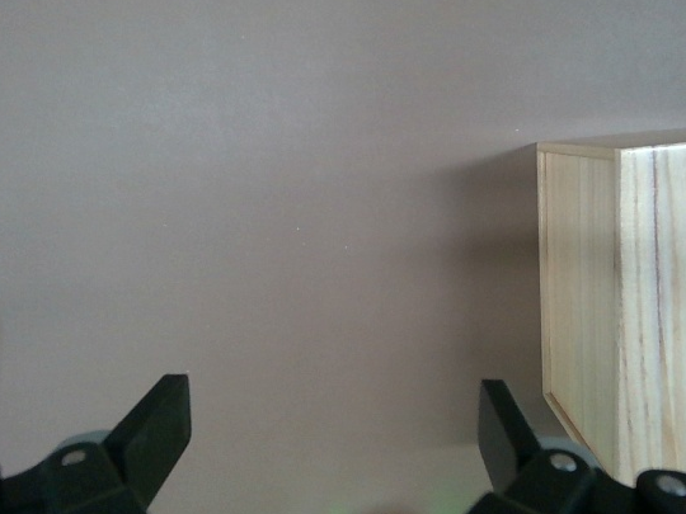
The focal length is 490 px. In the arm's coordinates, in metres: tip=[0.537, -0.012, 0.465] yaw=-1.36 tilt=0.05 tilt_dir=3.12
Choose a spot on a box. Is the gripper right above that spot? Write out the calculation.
Box: at (668, 317)
Going straight down, the gripper lands at: (362, 219)
Gap right in the picture ≈ 0.274 m
Gap up in the picture ≈ -0.064 m
Picture right, in the arm's axes = (cos(yaw), sin(yaw)) = (cos(-1.36), sin(-1.36)) = (0.209, -0.978)
Picture up, in the arm's axes = (-sin(yaw), cos(yaw)) = (0.978, 0.209)
Move = gap right × picture right + gap up × picture up = 0.274 × (0.209, -0.978) + (-0.064) × (0.978, 0.209) = (-0.005, -0.281) m
Target = tip + move = (0.537, -0.012) + (-0.005, -0.281) = (0.532, -0.293) m
Length of the move = √((-0.005)² + (-0.281)²) = 0.281 m
Lined up (within 0.02 m)? 0.281 ≥ 0.02, so no
